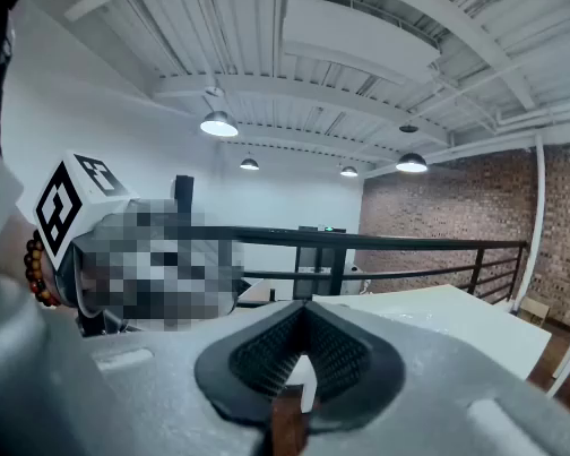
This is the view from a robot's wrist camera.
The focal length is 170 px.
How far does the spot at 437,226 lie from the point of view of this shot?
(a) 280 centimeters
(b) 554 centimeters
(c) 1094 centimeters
a
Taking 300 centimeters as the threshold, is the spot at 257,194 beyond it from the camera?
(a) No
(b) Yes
b
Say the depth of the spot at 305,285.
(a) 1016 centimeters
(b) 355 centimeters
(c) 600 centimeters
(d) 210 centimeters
c
